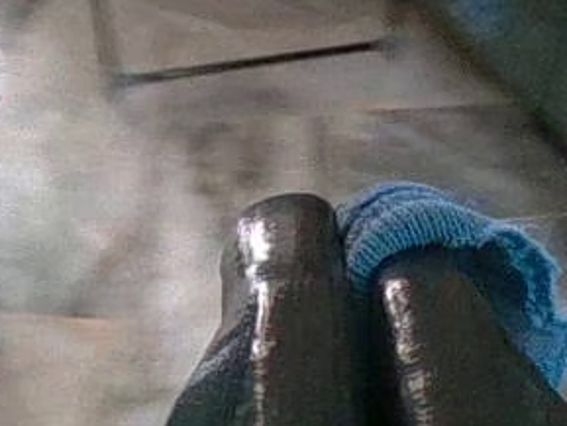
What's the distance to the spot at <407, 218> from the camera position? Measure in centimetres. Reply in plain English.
The z-distance from the camera to the spot at <407, 218> is 8.4cm.

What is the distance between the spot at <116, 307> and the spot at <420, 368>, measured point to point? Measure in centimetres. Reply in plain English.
The segment joining the spot at <116, 307> and the spot at <420, 368> has a length of 97.0cm.

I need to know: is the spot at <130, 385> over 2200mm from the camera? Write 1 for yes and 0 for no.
0

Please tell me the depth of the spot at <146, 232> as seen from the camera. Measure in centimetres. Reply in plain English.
Measured from the camera, the spot at <146, 232> is 109.8cm away.

